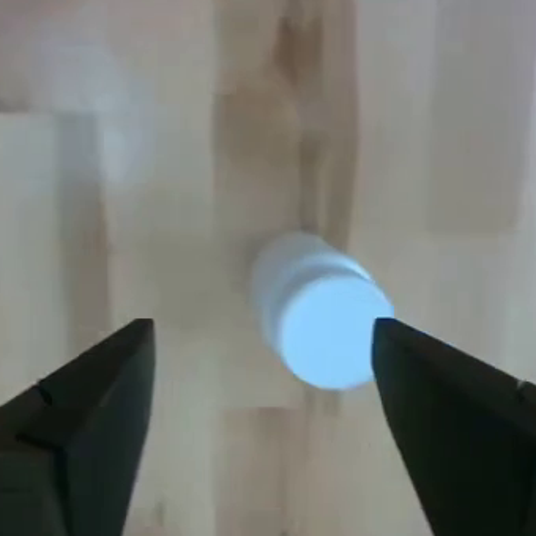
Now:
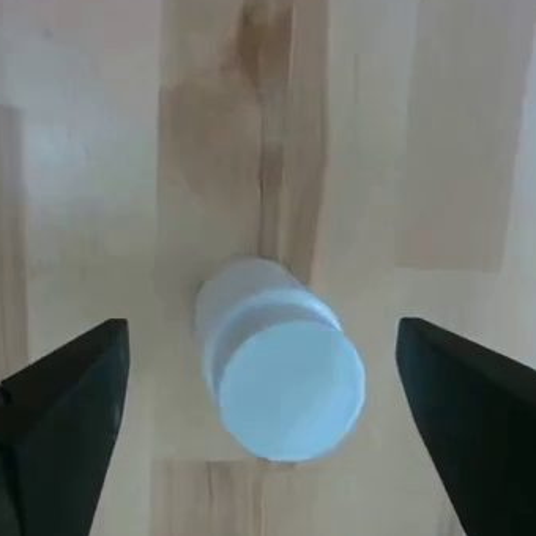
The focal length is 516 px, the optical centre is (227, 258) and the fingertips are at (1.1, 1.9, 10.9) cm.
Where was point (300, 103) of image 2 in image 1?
[333, 97]
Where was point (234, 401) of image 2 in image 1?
[292, 348]
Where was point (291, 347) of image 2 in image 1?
[334, 302]
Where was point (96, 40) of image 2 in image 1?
[159, 56]
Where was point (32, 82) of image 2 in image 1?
[107, 93]
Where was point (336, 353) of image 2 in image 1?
[373, 308]
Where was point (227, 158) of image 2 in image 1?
[271, 148]
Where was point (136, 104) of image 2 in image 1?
[193, 108]
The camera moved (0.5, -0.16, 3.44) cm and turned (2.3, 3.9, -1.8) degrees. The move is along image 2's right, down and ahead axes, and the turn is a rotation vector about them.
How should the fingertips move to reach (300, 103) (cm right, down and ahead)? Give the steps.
Match in image 1: (333, 97)
Lens distortion: small
With the camera's turn undone = (333, 97) rotated by (-2.3, -3.9, 1.8) degrees = (300, 124)
Shift in y = 124 - 103 = 21 px
Pixels from centre = 124 - 258 = -134 px
Depth = (focal length · move down - pixels from centre · move ahead) / shift = (516 · (-0.16) - (-134) · 3.44) / 21 = (-82.56 - (-460.96)) / 21 = 378.4 / 21 = 18.0 cm
Right of the camera = (x - centre x) · depth / focal length = (300 - 227) · 18.0 / 516 = 2.5 cm
Down from the camera = (y - centre y) · depth / focal length = (103 - 258) · 18.0 / 516 = -5.4 cm
Offset = (right, down, depth) - fingertips = (2.5, -5.4, 18.0) - (1.1, 1.9, 10.9) = (1.4, -7.3, 7.1) cm
Between the fingers? no
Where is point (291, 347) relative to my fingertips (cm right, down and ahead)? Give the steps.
Match in image 1: (334, 302)
Lens distortion: small
With the camera's turn undone = (334, 302) rotated by (-2.3, -3.9, 1.8) degrees = (296, 325)
Shift in y = 325 - 347 = -22 px
Pixels from centre = 325 - 258 = 67 px
Depth = (focal length · move down - pixels from centre · move ahead) / shift = (516 · (-0.16) - 67 · 3.44) / (-22) = (-82.56 - 230.48) / (-22) = -313.04 / (-22) = 14.2 cm
Right of the camera = (x - centre x) · depth / focal length = (291 - 227) · 14.2 / 516 = 1.8 cm
Down from the camera = (y - centre y) · depth / focal length = (347 - 258) · 14.2 / 516 = 2.4 cm
Offset = (right, down, depth) - fingertips = (1.8, 2.4, 14.2) - (1.1, 1.9, 10.9) = (0.7, 0.5, 3.3) cm
Between the fingers? no
